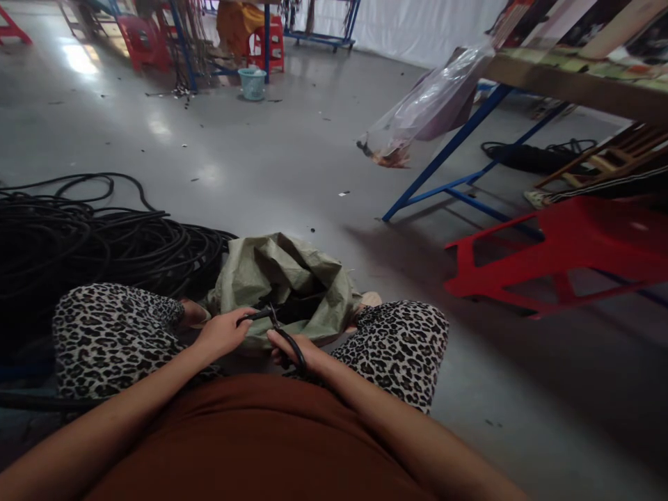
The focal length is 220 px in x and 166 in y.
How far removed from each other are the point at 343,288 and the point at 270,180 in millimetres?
1091

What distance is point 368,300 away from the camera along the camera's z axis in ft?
2.980

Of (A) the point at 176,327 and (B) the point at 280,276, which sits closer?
(A) the point at 176,327

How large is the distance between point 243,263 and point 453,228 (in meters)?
1.230

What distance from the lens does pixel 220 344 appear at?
306mm

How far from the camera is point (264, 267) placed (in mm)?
760

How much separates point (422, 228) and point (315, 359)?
3.893ft

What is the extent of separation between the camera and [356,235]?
118.1 centimetres

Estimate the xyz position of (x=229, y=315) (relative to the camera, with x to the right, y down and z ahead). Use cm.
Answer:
(-18.0, 15.0, 35.1)

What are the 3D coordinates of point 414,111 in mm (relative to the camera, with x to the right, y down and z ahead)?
(219, -524, 677)

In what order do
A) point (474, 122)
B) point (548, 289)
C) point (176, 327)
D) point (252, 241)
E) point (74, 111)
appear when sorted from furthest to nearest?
point (74, 111) → point (548, 289) → point (474, 122) → point (252, 241) → point (176, 327)

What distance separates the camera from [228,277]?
0.558 metres

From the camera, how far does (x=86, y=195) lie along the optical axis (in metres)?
0.877

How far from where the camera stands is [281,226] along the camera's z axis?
1.096 metres

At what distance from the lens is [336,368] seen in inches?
13.57

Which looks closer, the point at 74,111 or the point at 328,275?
the point at 328,275

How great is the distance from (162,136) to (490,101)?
73.24 inches

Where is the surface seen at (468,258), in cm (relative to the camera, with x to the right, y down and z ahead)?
(55.2, 4.5, 107.4)

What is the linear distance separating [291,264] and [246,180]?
37.90 inches

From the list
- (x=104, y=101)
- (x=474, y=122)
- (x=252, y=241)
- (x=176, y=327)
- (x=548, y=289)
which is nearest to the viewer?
(x=176, y=327)

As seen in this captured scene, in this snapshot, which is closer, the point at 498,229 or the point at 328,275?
the point at 328,275

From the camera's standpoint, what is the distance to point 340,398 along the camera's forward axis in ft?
1.077

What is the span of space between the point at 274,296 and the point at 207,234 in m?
0.473
